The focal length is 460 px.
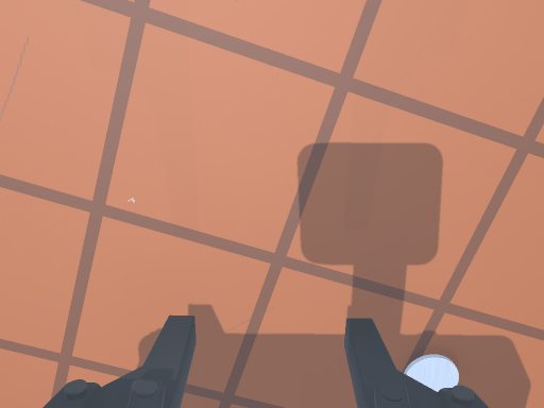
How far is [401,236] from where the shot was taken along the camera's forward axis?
0.138 m

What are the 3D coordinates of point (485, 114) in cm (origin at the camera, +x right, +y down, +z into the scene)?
(5.8, -2.5, 12.6)

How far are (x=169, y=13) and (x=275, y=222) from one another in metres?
0.063

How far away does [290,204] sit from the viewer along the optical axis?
0.134 metres

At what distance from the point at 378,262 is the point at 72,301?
9.5 cm

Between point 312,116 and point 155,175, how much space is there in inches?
1.84

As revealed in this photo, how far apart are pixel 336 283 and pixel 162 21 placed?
0.089 metres

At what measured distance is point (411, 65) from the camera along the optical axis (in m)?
0.121

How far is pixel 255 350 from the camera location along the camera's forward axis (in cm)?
15.1

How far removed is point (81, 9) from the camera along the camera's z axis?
0.115 m

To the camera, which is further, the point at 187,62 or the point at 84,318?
the point at 84,318

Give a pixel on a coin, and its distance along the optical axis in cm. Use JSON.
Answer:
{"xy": [434, 372], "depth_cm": 15.3}

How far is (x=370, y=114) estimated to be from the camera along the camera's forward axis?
0.411ft

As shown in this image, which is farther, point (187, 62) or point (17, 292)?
point (17, 292)

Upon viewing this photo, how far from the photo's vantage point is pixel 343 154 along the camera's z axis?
129 millimetres

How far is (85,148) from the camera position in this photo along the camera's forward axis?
0.415ft

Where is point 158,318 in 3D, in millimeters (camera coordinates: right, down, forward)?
(-36, 36, 146)
